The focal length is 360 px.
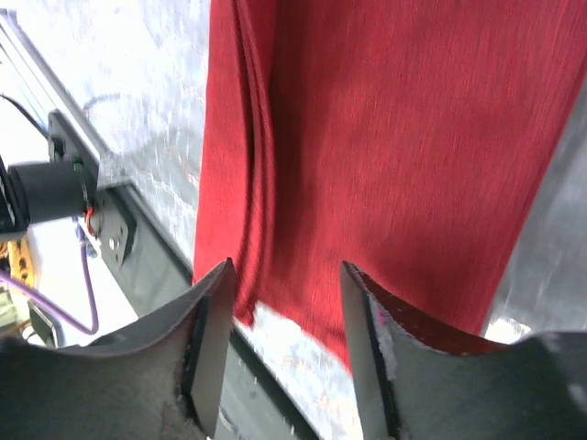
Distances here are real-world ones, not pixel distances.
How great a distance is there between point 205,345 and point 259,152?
0.383 feet

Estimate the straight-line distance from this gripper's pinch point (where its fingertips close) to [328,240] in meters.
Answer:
0.041

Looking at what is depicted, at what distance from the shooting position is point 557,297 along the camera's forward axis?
0.125 meters

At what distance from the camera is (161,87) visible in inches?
10.25

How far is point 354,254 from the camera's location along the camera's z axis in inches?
6.87

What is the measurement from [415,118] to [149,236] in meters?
0.264

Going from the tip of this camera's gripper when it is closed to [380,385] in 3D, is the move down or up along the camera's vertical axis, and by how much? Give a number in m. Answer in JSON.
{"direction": "down", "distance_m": 0.018}

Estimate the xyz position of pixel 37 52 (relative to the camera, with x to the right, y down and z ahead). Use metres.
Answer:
(-0.301, -0.199, 0.419)

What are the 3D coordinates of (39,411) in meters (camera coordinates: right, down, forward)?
(-0.028, 0.021, 0.039)

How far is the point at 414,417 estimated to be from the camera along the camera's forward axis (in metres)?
0.065

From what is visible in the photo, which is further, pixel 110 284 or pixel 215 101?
pixel 110 284

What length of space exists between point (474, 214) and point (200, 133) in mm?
178

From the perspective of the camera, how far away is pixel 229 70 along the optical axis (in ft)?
0.629

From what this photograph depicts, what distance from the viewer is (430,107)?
0.453 feet

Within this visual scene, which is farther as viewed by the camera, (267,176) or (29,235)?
(29,235)

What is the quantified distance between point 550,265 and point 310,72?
0.126 metres

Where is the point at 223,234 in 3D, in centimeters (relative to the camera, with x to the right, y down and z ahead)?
(-4.3, 0.8, 22.7)

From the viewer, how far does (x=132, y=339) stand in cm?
7.4

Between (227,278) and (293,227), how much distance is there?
7.4cm

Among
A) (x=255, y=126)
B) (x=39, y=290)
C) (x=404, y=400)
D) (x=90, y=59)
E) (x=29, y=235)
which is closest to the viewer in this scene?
(x=404, y=400)

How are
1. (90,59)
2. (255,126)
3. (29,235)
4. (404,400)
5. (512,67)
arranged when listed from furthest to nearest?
1. (29,235)
2. (90,59)
3. (255,126)
4. (512,67)
5. (404,400)

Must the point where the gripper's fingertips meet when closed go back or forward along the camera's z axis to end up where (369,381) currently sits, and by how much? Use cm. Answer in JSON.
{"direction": "back", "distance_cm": 5.4}

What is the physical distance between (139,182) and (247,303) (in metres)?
0.166

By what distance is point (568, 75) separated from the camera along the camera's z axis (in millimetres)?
109

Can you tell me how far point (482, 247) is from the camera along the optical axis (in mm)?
135

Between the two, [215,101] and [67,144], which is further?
[67,144]

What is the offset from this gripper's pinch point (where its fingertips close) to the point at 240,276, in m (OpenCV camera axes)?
(-0.029, 0.013, 0.067)
